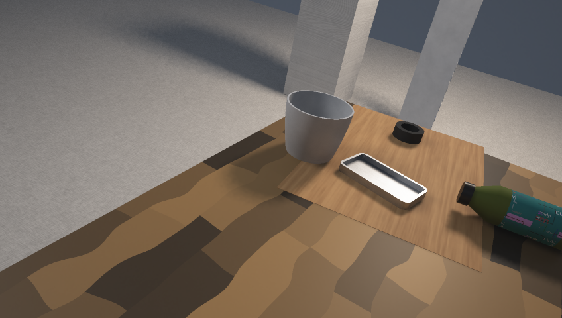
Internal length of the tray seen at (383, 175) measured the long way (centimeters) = 11cm
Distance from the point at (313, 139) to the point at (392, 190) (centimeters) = 13cm
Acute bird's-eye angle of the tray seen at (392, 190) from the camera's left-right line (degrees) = 45 degrees
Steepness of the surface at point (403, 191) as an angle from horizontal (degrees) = 0 degrees
